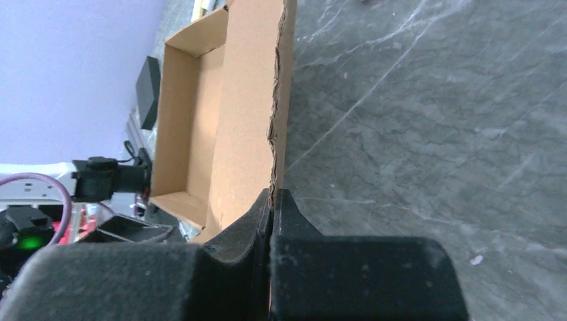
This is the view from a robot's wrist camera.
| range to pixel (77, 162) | 56 cm |
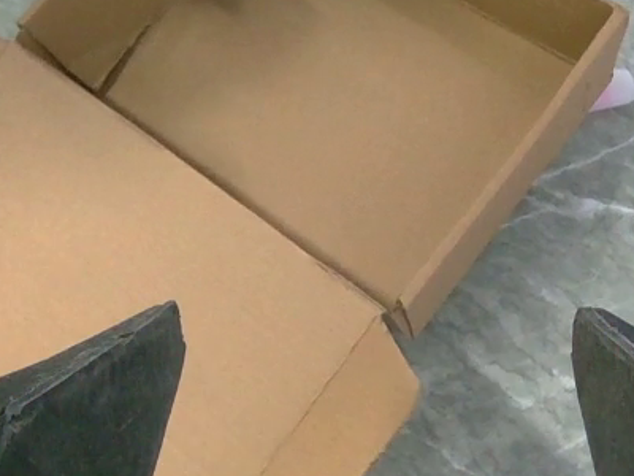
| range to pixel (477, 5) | 41 cm |
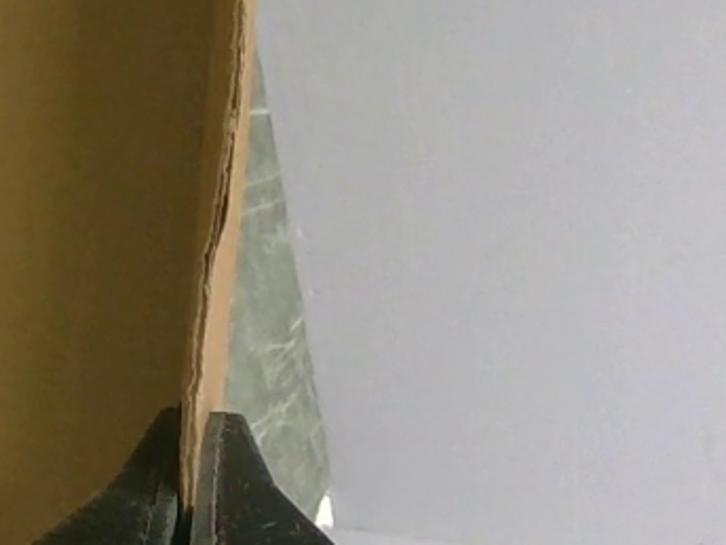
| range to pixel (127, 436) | 16 cm |
